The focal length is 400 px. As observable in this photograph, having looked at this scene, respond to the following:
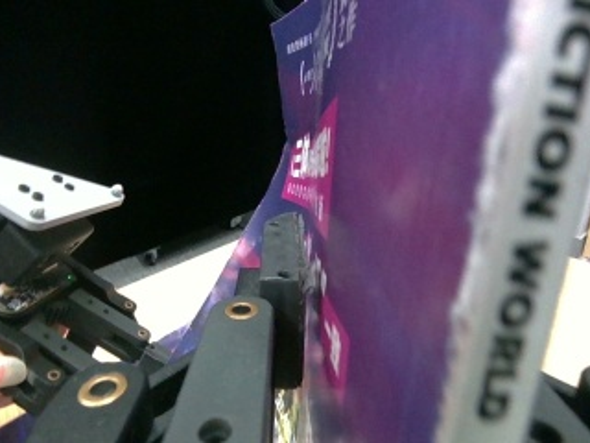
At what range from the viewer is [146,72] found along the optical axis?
1219mm

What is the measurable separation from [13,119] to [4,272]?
110.0cm

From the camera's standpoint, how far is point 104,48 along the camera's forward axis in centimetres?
111.4

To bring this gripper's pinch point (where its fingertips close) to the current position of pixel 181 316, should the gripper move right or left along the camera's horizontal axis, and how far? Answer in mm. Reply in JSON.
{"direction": "left", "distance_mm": 116}

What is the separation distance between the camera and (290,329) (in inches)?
3.43

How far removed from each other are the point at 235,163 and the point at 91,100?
56.9 cm

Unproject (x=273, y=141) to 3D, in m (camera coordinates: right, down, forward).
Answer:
(-0.088, -0.329, 1.645)

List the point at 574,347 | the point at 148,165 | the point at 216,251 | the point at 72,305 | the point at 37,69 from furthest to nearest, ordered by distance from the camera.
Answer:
the point at 148,165
the point at 37,69
the point at 216,251
the point at 574,347
the point at 72,305

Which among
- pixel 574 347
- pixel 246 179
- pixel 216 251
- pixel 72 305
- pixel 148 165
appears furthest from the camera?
pixel 246 179

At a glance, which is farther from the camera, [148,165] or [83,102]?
[148,165]

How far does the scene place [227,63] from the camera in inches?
54.33

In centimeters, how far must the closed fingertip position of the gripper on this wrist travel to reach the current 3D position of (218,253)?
38.7

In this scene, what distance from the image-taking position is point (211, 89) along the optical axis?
1.380 meters

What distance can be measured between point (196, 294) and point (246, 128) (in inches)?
47.52

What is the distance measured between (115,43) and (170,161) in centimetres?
40.6

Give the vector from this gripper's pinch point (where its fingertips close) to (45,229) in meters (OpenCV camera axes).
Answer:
(-0.119, -0.003, 0.065)

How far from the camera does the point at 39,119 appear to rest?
107.7 centimetres

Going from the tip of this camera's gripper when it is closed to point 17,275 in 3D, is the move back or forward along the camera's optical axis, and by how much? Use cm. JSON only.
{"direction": "forward", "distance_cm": 6.2}

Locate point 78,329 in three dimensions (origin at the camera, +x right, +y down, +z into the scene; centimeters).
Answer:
(-12.1, 6.0, 21.9)

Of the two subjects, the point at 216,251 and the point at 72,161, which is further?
the point at 72,161

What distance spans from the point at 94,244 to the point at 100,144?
0.341 metres

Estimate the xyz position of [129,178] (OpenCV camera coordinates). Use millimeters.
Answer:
(-549, -144, 1317)

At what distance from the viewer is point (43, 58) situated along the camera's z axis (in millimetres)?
1028

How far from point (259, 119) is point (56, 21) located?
73.1 cm

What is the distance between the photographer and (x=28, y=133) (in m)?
1.073

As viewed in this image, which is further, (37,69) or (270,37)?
(270,37)

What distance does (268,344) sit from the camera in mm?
67
